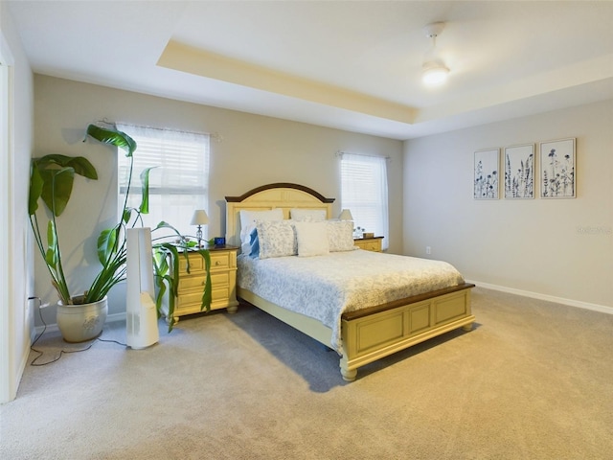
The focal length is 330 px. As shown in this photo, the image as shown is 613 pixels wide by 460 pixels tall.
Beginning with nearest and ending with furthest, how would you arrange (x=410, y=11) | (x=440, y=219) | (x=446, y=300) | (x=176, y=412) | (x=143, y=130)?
(x=176, y=412)
(x=410, y=11)
(x=446, y=300)
(x=143, y=130)
(x=440, y=219)

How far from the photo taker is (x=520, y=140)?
450cm

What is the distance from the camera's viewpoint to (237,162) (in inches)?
170

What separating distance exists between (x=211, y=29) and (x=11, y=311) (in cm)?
245

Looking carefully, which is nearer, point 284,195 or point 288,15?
point 288,15

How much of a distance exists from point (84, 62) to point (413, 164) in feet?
16.2

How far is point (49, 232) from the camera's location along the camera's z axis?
2.86 m

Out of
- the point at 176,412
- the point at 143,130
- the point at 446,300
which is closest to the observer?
the point at 176,412

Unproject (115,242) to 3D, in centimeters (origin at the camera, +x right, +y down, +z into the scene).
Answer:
(-184, 12, 322)

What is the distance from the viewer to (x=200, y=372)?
8.03ft

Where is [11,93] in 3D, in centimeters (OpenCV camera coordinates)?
(-182, -84, 206)

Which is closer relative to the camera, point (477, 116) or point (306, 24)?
point (306, 24)

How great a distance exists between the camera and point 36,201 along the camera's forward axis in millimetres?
2764

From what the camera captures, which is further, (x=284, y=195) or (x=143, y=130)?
(x=284, y=195)

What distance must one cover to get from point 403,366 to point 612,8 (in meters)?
2.99

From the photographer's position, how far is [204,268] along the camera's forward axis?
143 inches

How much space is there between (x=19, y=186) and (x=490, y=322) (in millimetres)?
4256

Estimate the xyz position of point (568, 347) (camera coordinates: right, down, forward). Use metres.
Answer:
(2.24, 1.00, 2.86)

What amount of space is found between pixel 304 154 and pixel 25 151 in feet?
10.5

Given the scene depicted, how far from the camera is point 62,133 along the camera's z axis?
10.7 feet

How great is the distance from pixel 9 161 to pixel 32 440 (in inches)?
62.1

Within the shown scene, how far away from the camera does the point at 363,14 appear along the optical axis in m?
2.49

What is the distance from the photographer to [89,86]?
337 cm
